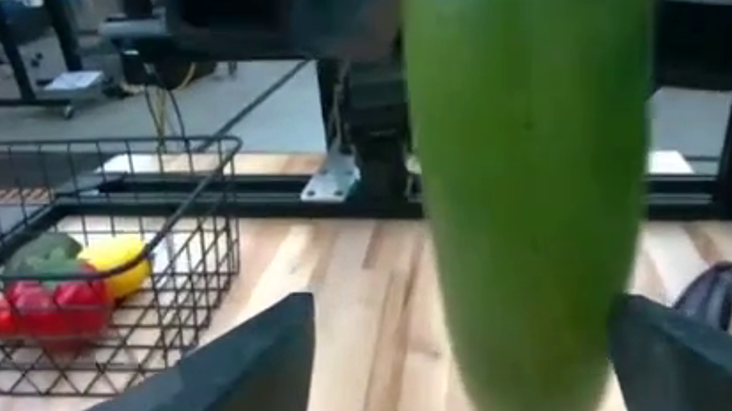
Prompt: Is the spot at column 43, row 38 farther from the camera than the spot at column 436, row 188? True or false?
Response: True

Prompt: I'd like to know which is nearer the camera: the spot at column 475, row 287 or the spot at column 406, row 151.
Response: Looking at the spot at column 475, row 287 and the spot at column 406, row 151, what sits nearer the lens is the spot at column 475, row 287.

Prompt: From the camera's point of view, is the spot at column 498, row 54 more than 6 inches away? True or false?
Response: False

